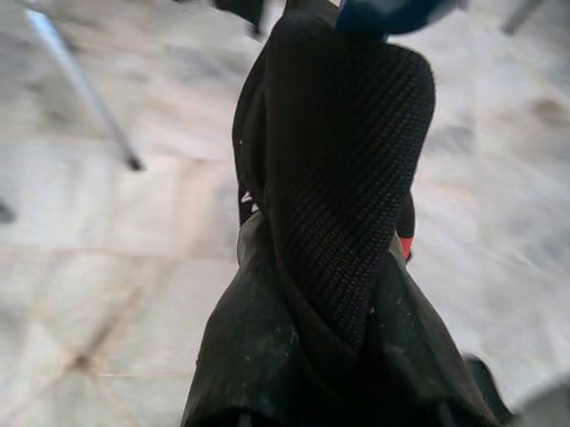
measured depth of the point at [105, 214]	79.0 centimeters
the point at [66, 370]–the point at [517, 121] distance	115.9 centimeters
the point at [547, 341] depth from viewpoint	70.8 centimeters
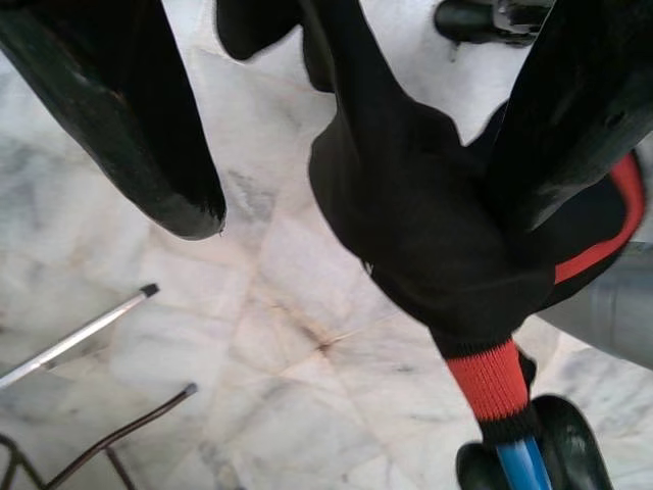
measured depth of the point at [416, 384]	101.2 centimeters
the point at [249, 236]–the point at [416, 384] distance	54.7 centimeters
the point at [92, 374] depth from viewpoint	101.8 centimeters
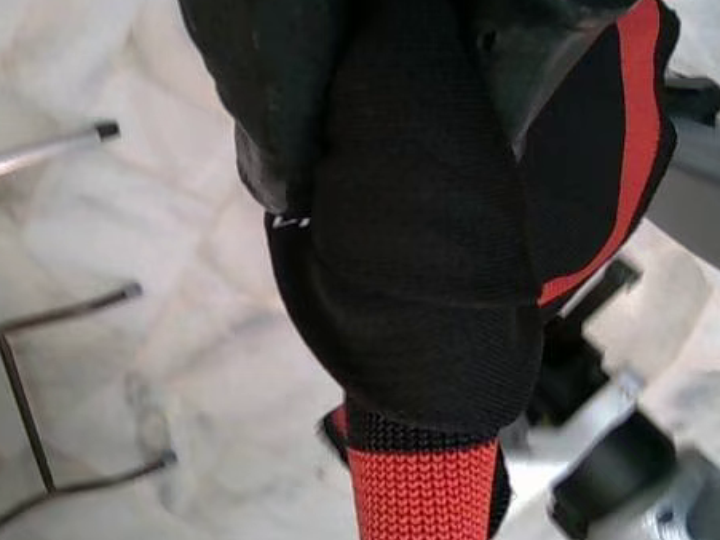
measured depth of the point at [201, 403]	121.7 centimeters
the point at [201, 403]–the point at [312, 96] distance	122.2 centimeters
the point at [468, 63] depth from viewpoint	5.9 centimeters
